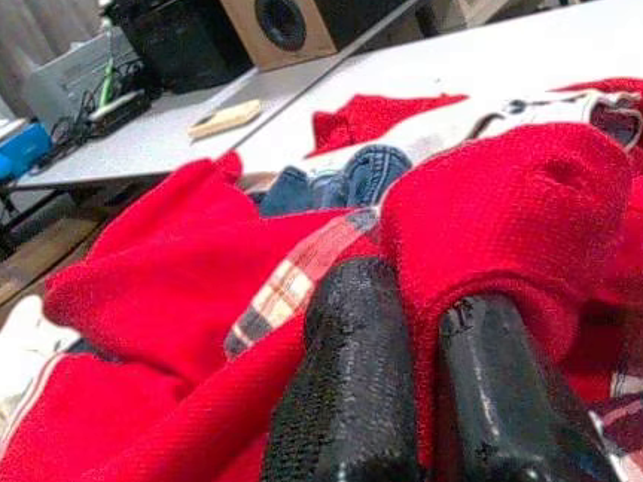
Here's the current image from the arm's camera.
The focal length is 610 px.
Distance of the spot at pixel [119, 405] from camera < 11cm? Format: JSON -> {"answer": false}
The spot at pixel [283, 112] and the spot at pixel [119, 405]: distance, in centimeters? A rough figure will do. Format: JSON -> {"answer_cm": 66}
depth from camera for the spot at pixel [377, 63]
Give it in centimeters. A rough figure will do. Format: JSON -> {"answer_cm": 83}
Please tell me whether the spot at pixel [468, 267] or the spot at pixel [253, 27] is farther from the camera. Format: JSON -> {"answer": "spot at pixel [253, 27]"}
